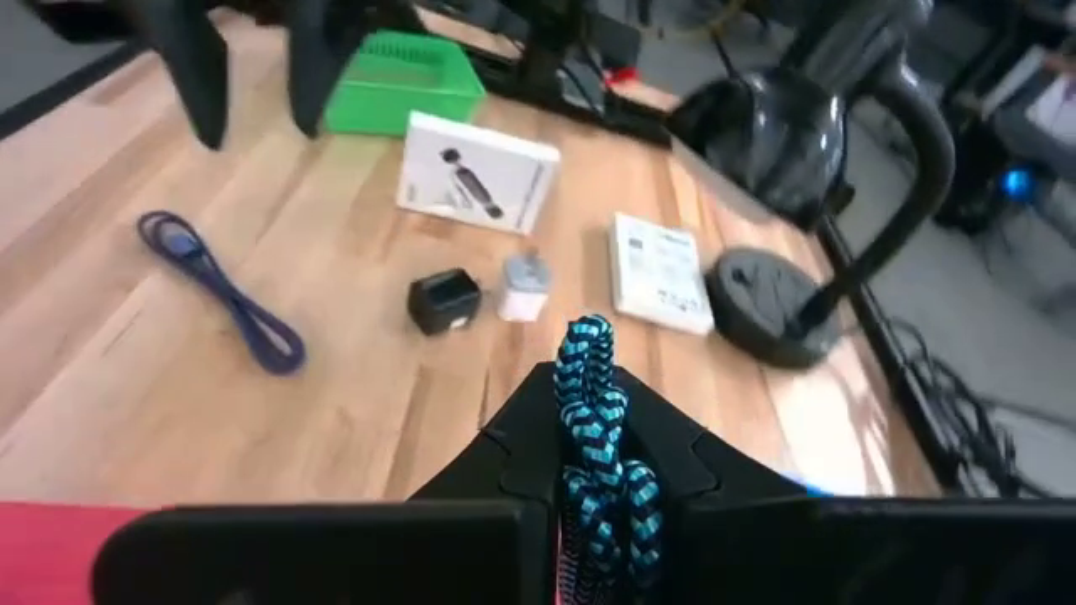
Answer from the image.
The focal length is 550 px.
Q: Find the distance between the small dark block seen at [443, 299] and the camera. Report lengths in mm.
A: About 359 mm from the camera.
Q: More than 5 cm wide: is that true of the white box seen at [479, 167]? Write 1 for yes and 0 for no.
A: 1
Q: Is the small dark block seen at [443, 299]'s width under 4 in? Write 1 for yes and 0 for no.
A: 1
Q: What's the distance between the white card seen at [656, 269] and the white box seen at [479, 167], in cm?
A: That's roughly 17.2 cm.
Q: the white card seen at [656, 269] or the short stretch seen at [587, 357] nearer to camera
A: The short stretch is in front.
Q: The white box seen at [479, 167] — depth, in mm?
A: Roughly 426 mm.
